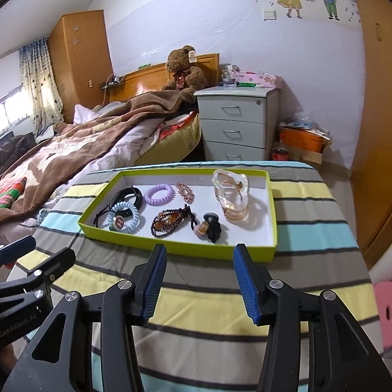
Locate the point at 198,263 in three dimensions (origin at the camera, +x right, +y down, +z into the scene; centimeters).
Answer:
(0.3, 7.9, 20.9)

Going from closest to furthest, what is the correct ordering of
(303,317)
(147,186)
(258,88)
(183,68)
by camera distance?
(303,317) < (147,186) < (258,88) < (183,68)

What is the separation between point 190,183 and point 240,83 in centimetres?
98.9

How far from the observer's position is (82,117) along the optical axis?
5.215ft

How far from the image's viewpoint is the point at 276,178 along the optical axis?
1.056 ft

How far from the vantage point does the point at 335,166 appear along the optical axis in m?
1.092

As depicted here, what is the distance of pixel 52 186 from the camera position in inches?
20.82

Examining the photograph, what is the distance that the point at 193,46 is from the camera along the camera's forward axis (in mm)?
1158

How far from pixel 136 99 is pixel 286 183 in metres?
1.160

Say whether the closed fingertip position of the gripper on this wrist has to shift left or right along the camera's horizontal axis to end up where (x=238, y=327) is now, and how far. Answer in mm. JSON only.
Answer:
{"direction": "right", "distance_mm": 38}

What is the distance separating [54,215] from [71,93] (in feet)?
7.086

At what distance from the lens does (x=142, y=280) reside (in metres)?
0.080

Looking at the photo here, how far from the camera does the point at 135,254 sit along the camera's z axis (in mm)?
229

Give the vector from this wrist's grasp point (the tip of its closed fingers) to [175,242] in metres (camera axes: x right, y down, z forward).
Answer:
(-0.025, 0.011, 0.071)

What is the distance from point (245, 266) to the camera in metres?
0.091

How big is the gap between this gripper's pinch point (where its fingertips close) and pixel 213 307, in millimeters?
81

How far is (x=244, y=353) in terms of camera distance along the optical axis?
12.0cm

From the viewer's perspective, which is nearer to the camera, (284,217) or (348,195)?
(284,217)

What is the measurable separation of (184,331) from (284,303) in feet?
0.432

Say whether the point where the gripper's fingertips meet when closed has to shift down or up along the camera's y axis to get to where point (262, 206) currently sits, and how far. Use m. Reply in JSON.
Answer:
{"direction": "up", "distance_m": 0.025}

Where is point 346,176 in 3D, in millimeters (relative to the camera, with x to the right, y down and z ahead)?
(1139, -158, 1066)

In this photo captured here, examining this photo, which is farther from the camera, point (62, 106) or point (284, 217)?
point (62, 106)

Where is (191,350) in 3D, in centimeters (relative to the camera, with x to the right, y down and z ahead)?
(-0.4, 14.3, 12.9)

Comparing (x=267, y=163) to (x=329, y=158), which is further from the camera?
(x=329, y=158)

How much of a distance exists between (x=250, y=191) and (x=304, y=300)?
0.796ft

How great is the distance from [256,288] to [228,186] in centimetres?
20.0

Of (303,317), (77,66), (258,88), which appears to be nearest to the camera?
(303,317)
